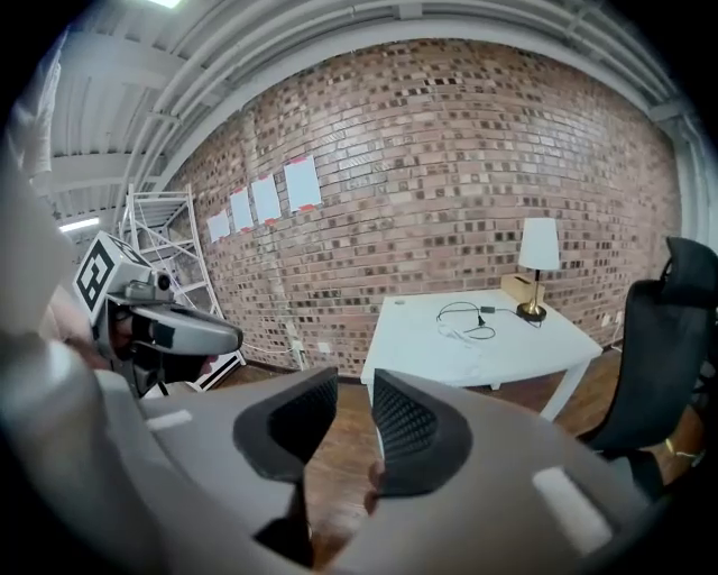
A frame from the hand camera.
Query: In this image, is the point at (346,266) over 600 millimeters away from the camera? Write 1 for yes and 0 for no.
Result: 1
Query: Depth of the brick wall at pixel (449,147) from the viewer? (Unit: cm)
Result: 64 centimeters.
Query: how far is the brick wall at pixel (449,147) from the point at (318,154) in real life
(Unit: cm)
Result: 70 centimeters.
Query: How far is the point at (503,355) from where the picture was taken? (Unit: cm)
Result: 38 centimeters.
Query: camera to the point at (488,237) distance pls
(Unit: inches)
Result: 29 inches.
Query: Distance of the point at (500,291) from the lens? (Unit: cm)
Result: 76 centimeters.
